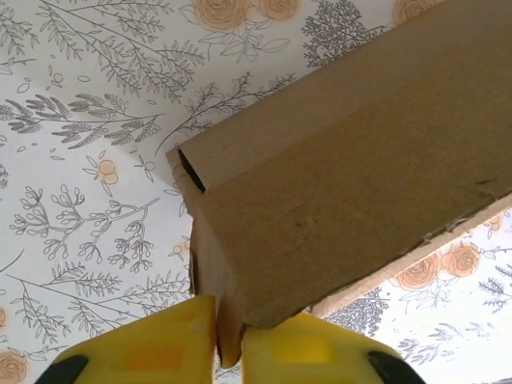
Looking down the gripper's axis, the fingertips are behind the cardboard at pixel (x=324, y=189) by 0.023 meters.
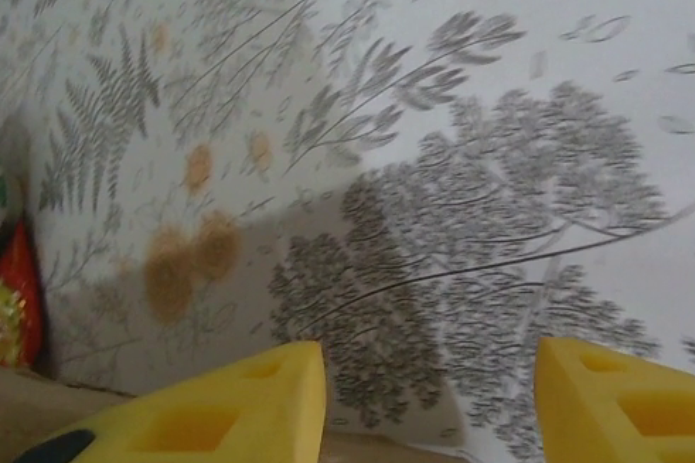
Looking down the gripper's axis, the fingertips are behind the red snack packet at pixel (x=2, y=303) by 0.205 meters.
